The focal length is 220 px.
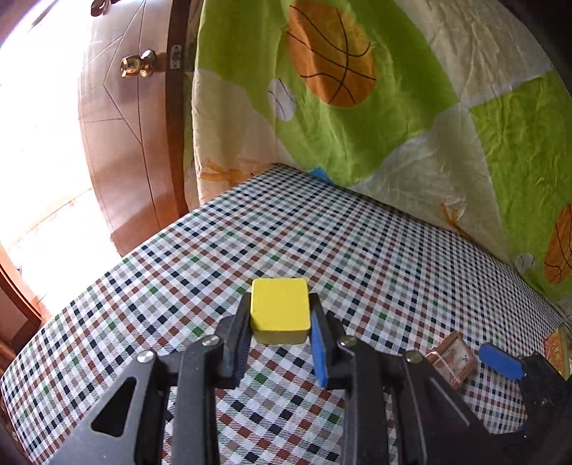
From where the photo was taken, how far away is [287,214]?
260 millimetres

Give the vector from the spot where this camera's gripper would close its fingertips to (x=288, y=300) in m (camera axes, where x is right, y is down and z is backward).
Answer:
(0.005, -0.008, 0.027)

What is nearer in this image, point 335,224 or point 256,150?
point 335,224

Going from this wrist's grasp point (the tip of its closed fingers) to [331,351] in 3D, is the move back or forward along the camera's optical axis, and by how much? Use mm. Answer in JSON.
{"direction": "back", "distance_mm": 58}

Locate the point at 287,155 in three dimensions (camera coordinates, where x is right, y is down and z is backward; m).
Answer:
(0.013, -0.147, -0.340)

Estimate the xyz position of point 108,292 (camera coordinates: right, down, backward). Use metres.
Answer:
(-0.151, 0.042, -0.146)

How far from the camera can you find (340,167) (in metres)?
0.290

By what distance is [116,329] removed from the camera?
0.126m

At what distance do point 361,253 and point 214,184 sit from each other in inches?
11.87

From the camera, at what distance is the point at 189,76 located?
0.986 ft

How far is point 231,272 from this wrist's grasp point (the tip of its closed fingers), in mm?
70

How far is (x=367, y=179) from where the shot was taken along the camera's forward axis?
0.917 feet

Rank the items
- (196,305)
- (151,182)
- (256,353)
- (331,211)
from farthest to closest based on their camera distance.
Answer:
1. (151,182)
2. (331,211)
3. (196,305)
4. (256,353)

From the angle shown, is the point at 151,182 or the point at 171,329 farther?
the point at 151,182

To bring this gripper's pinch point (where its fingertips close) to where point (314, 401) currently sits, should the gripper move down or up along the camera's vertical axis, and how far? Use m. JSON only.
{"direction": "down", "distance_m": 0.065}

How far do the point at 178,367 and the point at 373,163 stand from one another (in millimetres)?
304

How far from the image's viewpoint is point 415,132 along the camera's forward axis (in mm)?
220

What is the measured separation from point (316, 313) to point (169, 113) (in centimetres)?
44.4

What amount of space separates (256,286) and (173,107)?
41.7 centimetres

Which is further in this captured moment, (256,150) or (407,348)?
(256,150)

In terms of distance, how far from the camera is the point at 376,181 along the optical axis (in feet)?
0.911

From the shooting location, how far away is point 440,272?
21.5cm

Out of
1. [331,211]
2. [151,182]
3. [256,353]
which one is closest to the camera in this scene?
[256,353]

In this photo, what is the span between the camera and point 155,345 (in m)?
0.125

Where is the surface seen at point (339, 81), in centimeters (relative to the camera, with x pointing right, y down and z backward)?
(7.8, -21.1, -21.7)

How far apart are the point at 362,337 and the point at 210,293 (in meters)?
0.125

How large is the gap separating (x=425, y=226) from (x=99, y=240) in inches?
58.42
